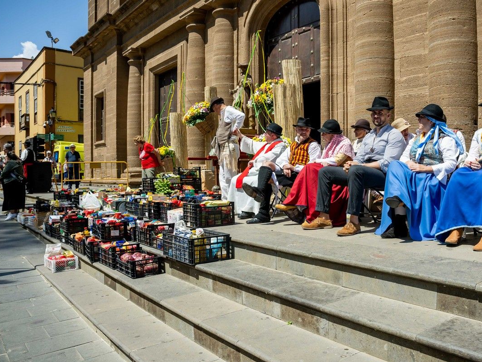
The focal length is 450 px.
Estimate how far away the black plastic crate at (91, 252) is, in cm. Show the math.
Endpoints: (92, 239), (92, 262)
True size ≈ 32.2 cm
Apparent size = 262 − 239 = 23 px
Depth = focal length × true size / apparent size = 450 × 32.2 / 23 = 630.0 cm
